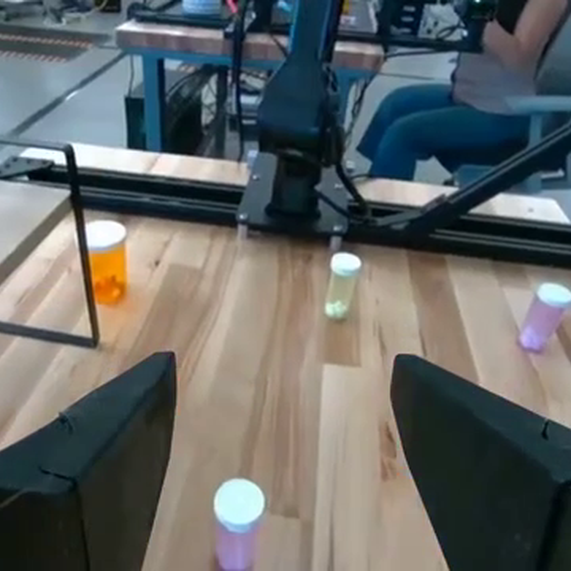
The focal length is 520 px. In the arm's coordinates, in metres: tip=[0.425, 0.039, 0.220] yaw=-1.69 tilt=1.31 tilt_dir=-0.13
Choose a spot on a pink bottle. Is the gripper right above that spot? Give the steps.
Pink bottle: pixel (237, 524)
Going straight down, the gripper lands: below the picture
Error right in the picture ~ -0.009 m
Error up in the picture ~ 0.066 m
Picture right, in the arm's axes = (cos(yaw), sin(yaw)) = (cos(-1.69), sin(-1.69)) = (-0.119, -0.993)
Picture up, in the arm's axes = (-sin(yaw), cos(yaw)) = (0.993, -0.119)
Move = error right * picture right + error up * picture up = -0.009 * (-0.119, -0.993) + 0.066 * (0.993, -0.119) = (0.067, 0.001) m
New position = tip + move = (0.425, 0.039) + (0.067, 0.001) = (0.492, 0.040) m
Length of the move = sqrt(0.067**2 + 0.001**2) = 0.067 m
Lined up (within 0.02 m)? 0.067 >= 0.02, so no
